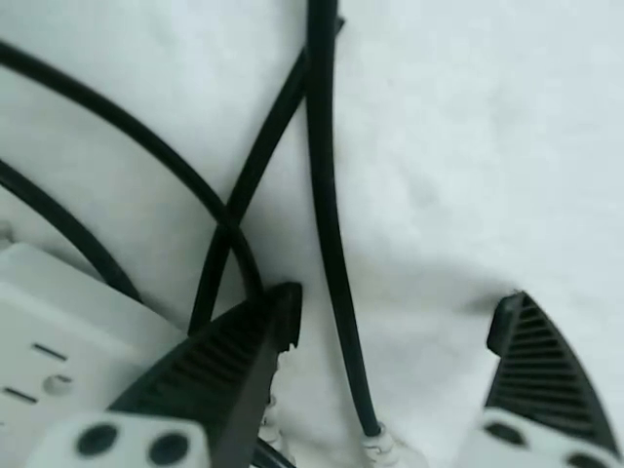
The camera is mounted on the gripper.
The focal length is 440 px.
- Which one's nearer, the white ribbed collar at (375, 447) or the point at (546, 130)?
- the point at (546, 130)
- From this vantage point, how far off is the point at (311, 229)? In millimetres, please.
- 108mm
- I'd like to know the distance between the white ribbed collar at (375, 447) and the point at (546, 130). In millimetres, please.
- 111mm
